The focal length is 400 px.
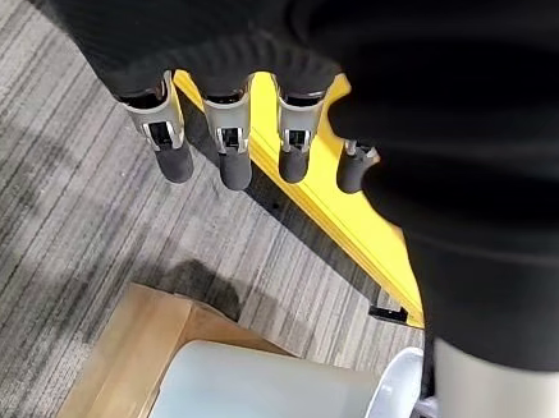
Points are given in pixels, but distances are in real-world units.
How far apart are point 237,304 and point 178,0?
798 mm

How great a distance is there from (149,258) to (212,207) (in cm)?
16.9

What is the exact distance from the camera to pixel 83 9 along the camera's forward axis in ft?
0.241

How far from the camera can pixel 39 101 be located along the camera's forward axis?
568 mm

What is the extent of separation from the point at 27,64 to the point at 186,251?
0.369 meters

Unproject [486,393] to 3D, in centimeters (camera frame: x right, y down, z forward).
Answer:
(3.7, 3.3, 6.9)

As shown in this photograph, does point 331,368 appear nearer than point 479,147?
No

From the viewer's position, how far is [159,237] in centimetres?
69.8

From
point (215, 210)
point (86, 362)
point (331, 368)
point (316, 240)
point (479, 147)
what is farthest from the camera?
point (316, 240)

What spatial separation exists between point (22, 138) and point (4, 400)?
366 mm

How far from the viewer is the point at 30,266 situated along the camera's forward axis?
1.785 feet

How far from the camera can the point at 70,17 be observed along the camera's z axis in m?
0.077

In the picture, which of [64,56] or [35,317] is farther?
[64,56]

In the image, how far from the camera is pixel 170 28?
7.6 centimetres

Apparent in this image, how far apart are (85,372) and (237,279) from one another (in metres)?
0.346

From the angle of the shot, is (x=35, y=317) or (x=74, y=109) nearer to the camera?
(x=35, y=317)

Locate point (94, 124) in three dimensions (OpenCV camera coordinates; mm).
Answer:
(-286, -128, 623)

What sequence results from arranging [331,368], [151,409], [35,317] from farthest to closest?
[35,317] > [151,409] > [331,368]

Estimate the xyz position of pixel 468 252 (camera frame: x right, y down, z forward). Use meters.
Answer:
(0.028, 0.007, 0.061)

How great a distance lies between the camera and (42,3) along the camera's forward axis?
0.580 m

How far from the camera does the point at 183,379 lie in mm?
446

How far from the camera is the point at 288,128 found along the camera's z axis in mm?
158

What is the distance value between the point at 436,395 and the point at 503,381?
0.019m
